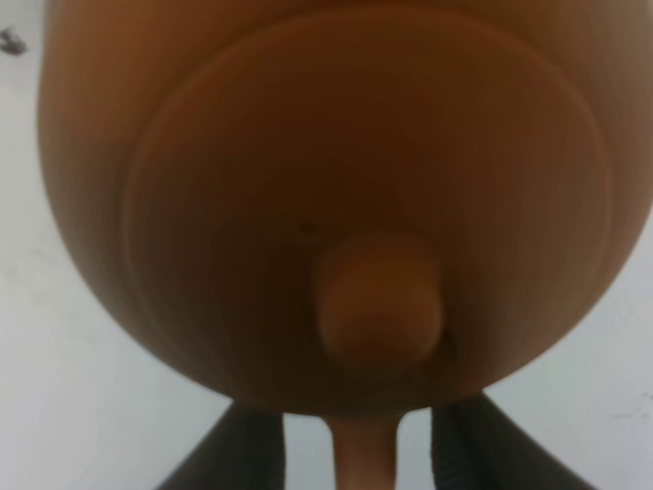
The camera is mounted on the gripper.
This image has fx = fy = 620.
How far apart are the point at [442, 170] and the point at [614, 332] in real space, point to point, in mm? Roughly 142 mm.
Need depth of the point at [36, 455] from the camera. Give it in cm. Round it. Roughly 20 cm.
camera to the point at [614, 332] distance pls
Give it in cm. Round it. Roughly 19 cm.
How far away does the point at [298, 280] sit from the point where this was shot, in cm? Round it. Roughly 8 cm.
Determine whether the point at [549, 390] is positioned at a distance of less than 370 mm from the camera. Yes.
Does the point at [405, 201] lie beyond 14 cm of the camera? No.
